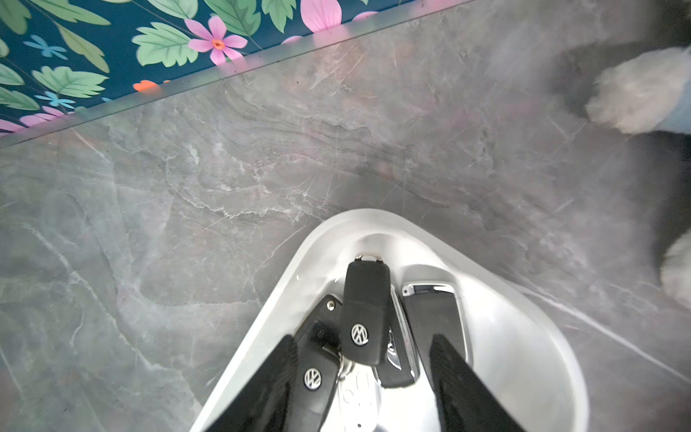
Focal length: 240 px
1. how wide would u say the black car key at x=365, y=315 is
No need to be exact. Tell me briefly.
3 cm
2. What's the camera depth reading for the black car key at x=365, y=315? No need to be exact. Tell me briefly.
I'd estimate 17 cm.
